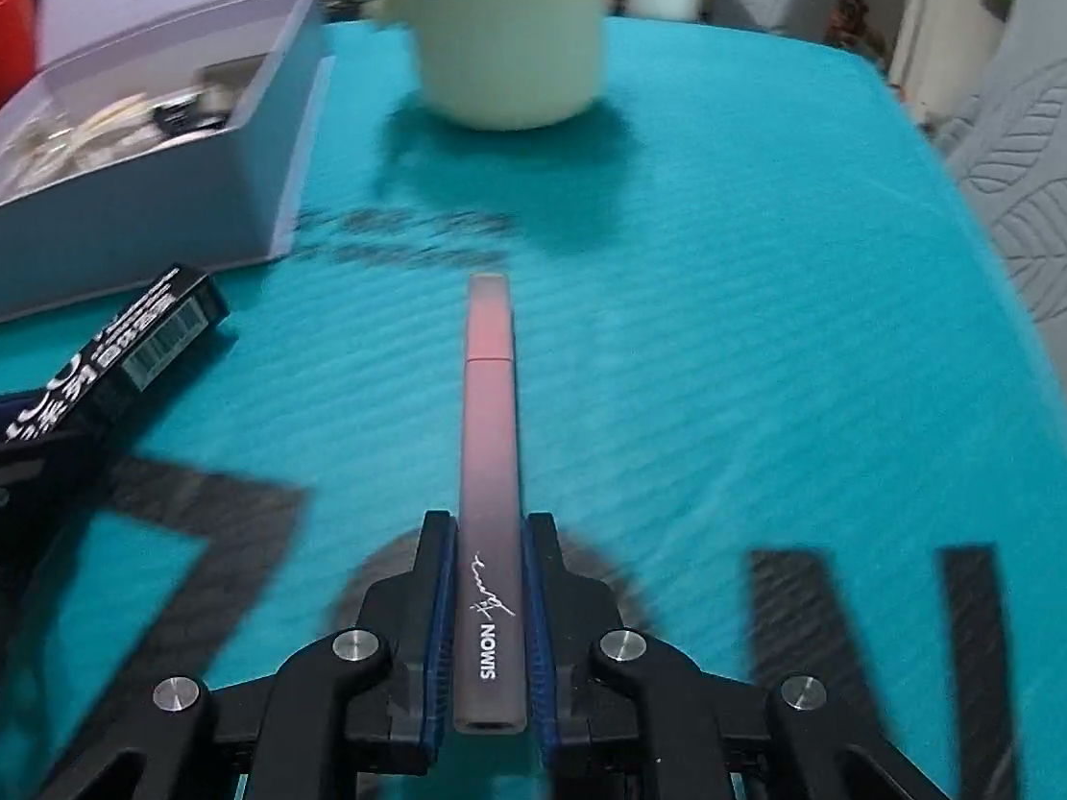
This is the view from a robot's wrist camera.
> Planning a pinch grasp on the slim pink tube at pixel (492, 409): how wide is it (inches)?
around 0.5 inches
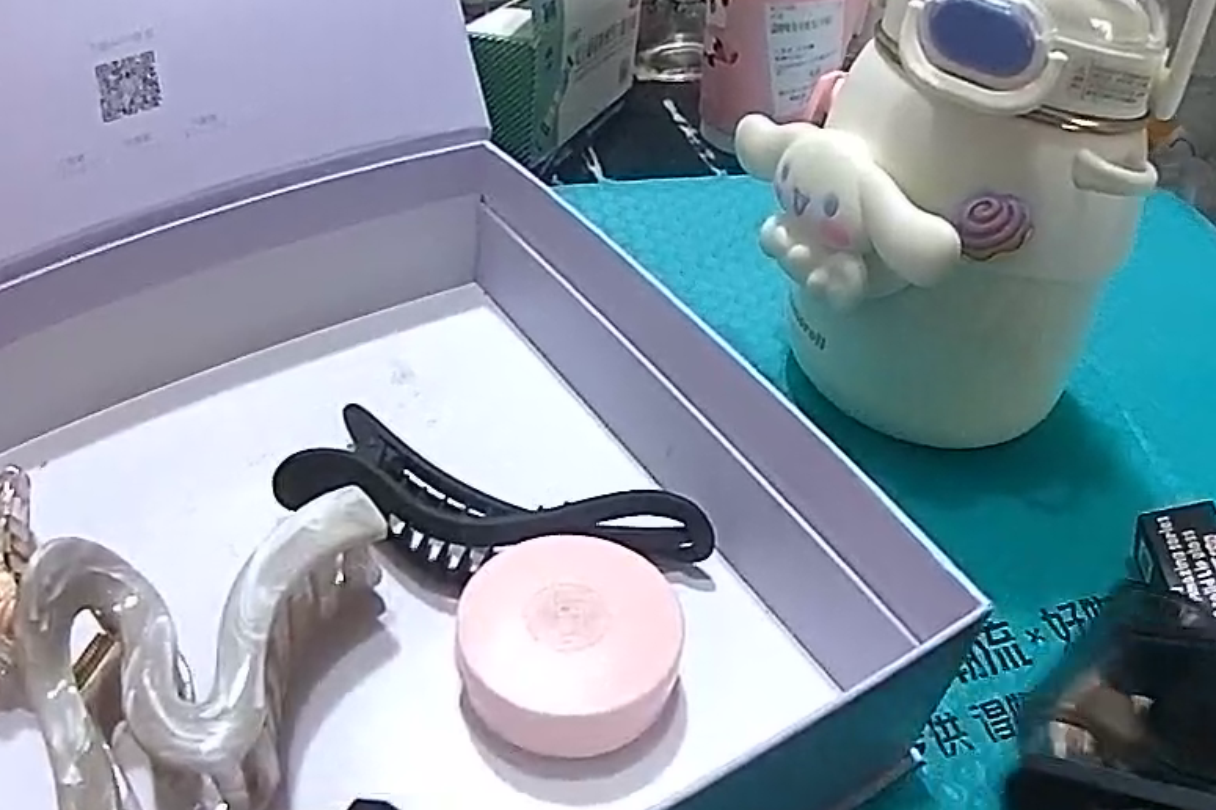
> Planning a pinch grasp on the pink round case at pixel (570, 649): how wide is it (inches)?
around 1.9 inches
